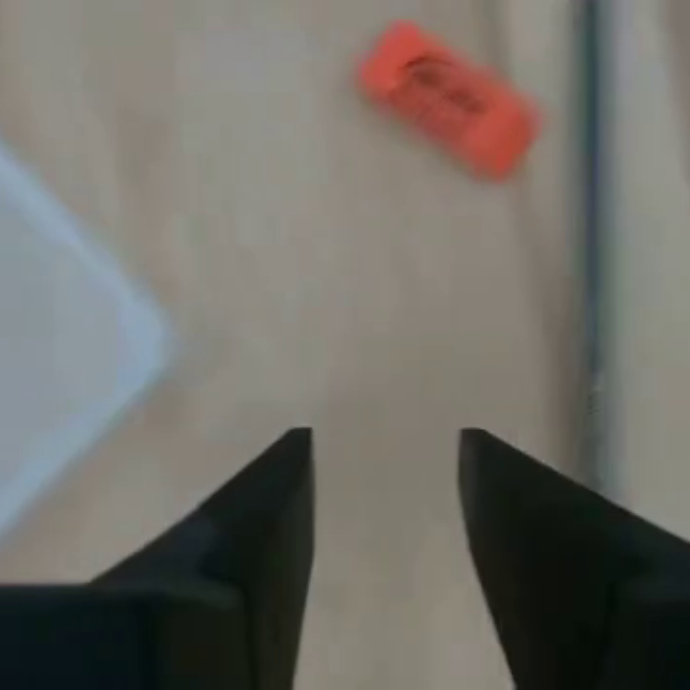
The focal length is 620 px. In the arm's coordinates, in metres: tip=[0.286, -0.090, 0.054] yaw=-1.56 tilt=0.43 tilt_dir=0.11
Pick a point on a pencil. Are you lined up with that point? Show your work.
Pencil: at (595, 229)
Going straight down, the gripper lands at: (380, 437)
Error right in the picture ~ 0.059 m
Error up in the picture ~ 0.056 m
Picture right, in the arm's axes = (cos(yaw), sin(yaw)) = (cos(-1.56), sin(-1.56)) = (0.011, -1.000)
Picture up, in the arm's axes = (-sin(yaw), cos(yaw)) = (1.000, 0.011)
Move = error right * picture right + error up * picture up = 0.059 * (0.011, -1.000) + 0.056 * (1.000, 0.011) = (0.057, -0.058) m
Goal = tip + move = (0.286, -0.090) + (0.057, -0.058) = (0.343, -0.148) m
Distance to move = sqrt(0.057**2 + (-0.058)**2) = 0.081 m
Lined up (within 0.02 m)? 0.081 >= 0.02, so no
